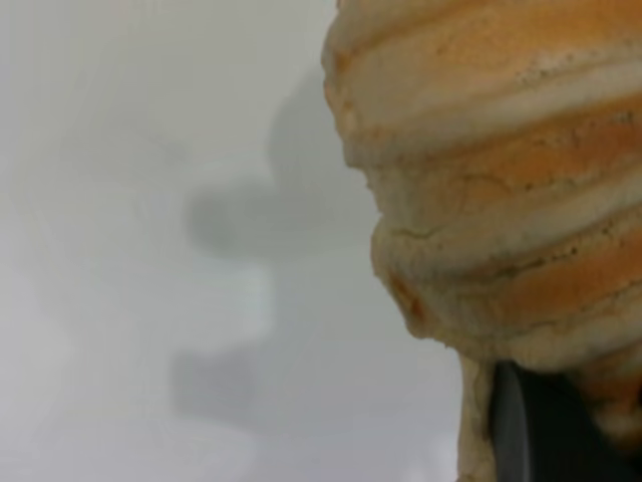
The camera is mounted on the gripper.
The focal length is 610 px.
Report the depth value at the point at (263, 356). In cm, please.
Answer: 26
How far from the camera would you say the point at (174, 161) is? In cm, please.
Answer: 26
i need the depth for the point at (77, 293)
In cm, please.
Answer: 26
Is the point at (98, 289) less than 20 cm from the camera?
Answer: No
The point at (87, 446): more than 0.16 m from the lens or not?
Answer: Yes
